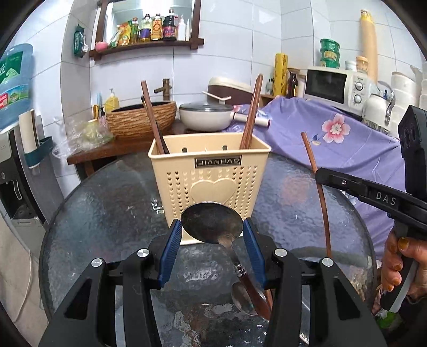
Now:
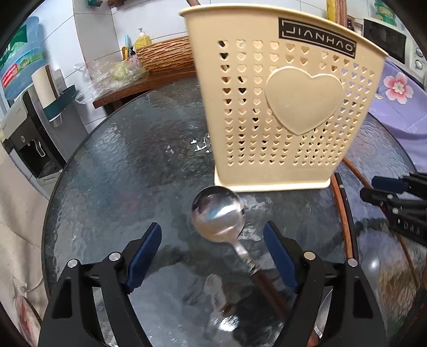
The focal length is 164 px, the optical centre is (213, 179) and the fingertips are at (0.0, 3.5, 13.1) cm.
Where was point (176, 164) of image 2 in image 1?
[143, 227]
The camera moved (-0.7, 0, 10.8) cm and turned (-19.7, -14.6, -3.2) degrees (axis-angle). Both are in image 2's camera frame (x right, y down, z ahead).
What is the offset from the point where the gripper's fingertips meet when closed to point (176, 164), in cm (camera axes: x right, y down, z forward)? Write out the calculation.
Same point in image 1: (143, 227)
Lens distortion: too large to triangulate
Depth ≈ 20.1 cm
Right of the camera = (x − centre x) × depth / focal length = (176 − 213) × 20.1 / 164 = -4.5 cm
Down from the camera = (y − centre y) × depth / focal length = (164 − 179) × 20.1 / 164 = -1.8 cm
Offset = (right, down, depth) − fingertips = (-4.5, -1.8, 20.1) − (0.0, 3.5, 13.1) = (-4.5, -5.3, 7.0) cm
Would closing now pinch that exact spot? no
